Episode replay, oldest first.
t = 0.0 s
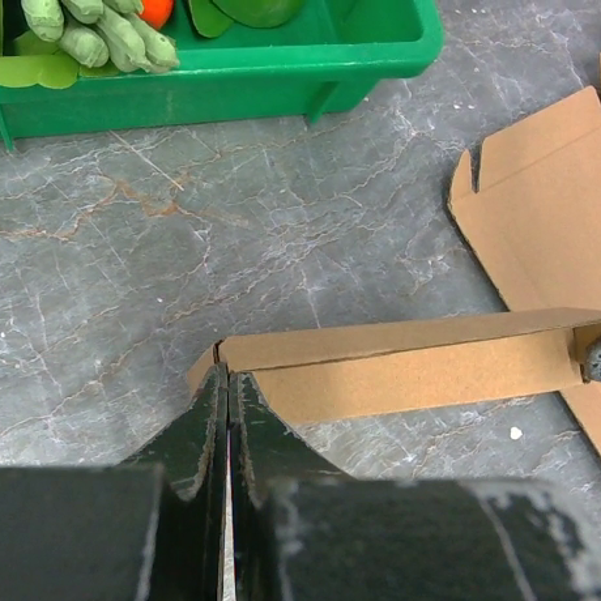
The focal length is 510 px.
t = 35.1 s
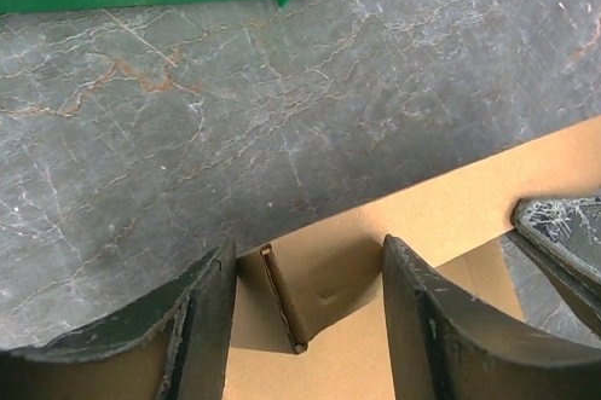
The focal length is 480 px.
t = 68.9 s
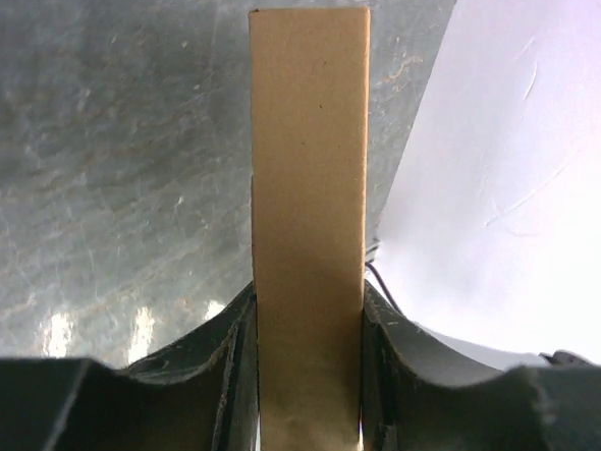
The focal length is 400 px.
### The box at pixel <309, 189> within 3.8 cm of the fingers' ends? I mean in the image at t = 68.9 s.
no

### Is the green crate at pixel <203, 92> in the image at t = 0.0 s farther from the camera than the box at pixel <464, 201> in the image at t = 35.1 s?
yes

